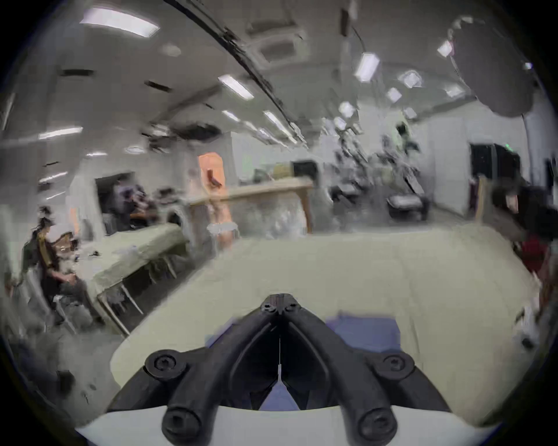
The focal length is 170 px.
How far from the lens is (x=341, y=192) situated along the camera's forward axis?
3504mm

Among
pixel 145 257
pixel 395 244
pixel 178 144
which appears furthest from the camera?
pixel 178 144

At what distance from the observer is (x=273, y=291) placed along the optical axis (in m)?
0.599

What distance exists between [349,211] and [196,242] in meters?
2.783

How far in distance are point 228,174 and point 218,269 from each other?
677.4 cm

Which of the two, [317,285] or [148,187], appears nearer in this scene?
[317,285]

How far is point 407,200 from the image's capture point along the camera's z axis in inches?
78.16

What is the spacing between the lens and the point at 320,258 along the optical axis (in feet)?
2.541

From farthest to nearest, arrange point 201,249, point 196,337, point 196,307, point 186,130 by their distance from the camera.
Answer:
1. point 186,130
2. point 201,249
3. point 196,307
4. point 196,337

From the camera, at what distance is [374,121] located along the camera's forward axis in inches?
170.91

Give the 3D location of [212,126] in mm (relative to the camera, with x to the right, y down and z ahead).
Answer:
(-2798, -4084, 5788)

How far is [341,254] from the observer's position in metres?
0.774

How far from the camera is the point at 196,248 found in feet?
7.631

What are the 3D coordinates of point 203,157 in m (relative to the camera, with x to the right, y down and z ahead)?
(-3.565, -3.096, 6.828)

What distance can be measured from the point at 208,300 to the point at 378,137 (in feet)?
20.423

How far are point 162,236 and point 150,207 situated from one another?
1.818 metres

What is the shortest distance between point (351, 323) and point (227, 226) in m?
1.516

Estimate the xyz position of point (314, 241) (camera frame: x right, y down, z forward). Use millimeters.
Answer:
(214, 108, 977)

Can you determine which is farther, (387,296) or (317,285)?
(317,285)

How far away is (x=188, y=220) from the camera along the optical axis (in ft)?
7.231

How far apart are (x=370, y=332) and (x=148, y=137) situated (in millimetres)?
8285

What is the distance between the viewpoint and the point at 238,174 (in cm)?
684.6

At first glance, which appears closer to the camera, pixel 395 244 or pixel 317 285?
pixel 317 285
